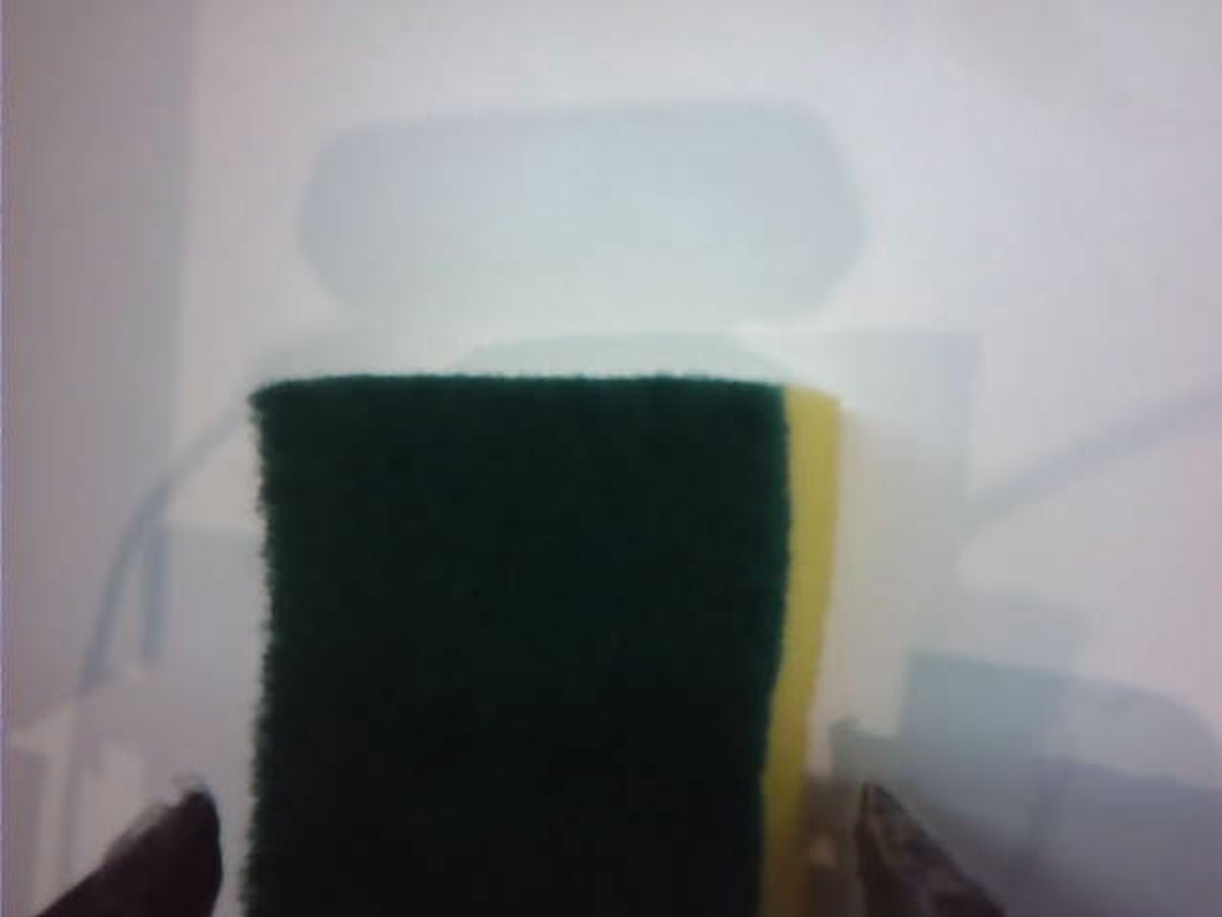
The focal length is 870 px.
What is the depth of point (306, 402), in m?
0.12
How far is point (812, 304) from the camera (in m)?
0.12
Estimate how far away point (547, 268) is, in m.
0.14
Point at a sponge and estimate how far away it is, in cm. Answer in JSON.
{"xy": [548, 587], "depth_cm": 10.2}
